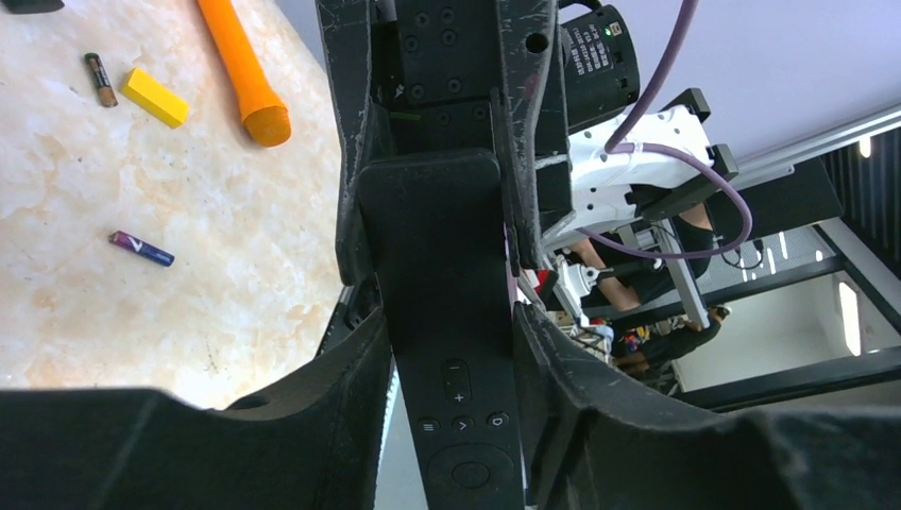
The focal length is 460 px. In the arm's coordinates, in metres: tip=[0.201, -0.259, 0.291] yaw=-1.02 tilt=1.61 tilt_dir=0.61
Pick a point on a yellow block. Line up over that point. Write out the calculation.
Yellow block: at (154, 97)
Spot straight below the gripper: (41, 475)
Error right in the image: about -0.089 m, ignoring height (the point only appears right of the landing spot because of the viewpoint)
Error up in the image: about 0.283 m
Image right, in the arm's axes = (cos(yaw), sin(yaw)) = (cos(-1.02), sin(-1.02)) = (0.523, -0.852)
Image up, in the arm's axes = (-sin(yaw), cos(yaw)) = (0.852, 0.523)
Move = error right * image right + error up * image up = -0.089 * (0.523, -0.852) + 0.283 * (0.852, 0.523) = (0.195, 0.224) m
Goal = tip + move = (0.201, -0.259) + (0.195, 0.224) = (0.396, -0.035) m
Distance to move = sqrt(0.195^2 + 0.224^2) = 0.297 m
Lined up already (within 0.02 m)? 0.297 >= 0.02, so no
